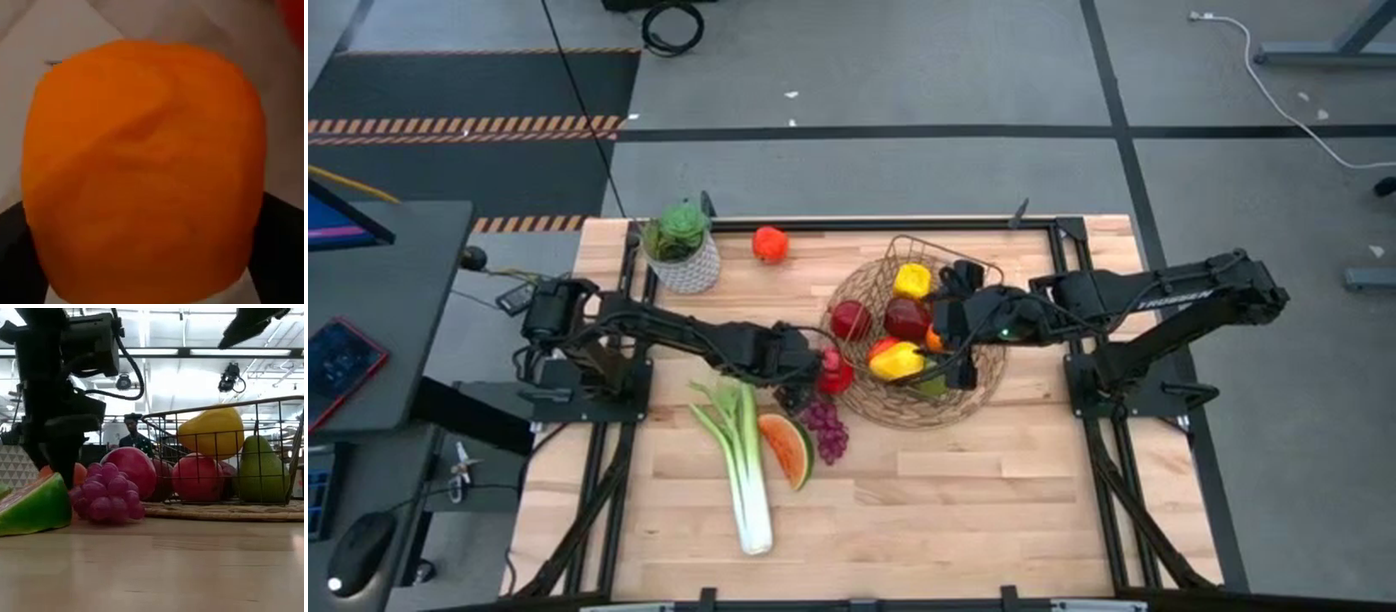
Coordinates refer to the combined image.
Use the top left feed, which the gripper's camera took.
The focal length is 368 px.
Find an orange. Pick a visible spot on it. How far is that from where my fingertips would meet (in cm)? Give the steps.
Where the fingertips would meet: pixel (152, 207), depth ~ 11.0 cm
Orange: pixel (143, 173), depth ~ 7.7 cm
Forward = object depth - fingertip depth = 7.7 - 11.0 = -3.3 cm
Right of the fingertips ~ -0.5 cm
Down from the fingertips ~ -1.3 cm
Distance = sqrt(forward**2 + right**2 + down**2) = sqrt((-3.3)**2 + (-0.5)**2 + (-1.3)**2) = 3.6 cm
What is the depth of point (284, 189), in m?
0.136
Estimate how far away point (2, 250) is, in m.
0.067
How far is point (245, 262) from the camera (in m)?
0.087
